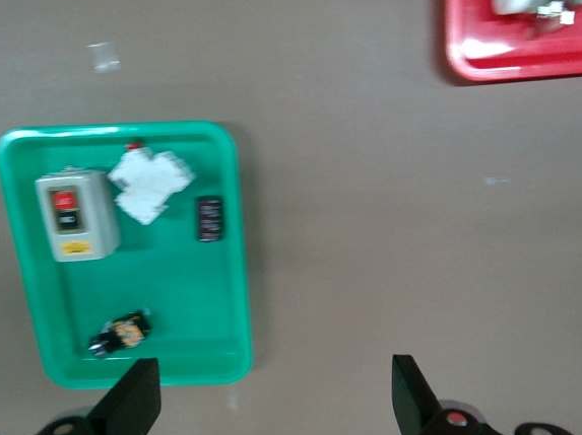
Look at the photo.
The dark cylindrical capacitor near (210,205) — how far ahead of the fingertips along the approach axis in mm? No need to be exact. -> It's 289mm.
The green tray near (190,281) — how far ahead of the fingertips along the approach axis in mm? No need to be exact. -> It's 331mm.
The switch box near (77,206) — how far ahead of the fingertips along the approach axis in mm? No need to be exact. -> It's 262mm.
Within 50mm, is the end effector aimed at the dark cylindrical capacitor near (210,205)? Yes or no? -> no
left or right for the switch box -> Left!
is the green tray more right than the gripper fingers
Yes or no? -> no
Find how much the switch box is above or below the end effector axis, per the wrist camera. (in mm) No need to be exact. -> 49mm up.
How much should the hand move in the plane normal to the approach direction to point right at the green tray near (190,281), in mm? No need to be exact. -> The gripper should go 133mm left and 51mm down.
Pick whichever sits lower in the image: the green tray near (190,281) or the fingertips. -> The fingertips are lower in the image.
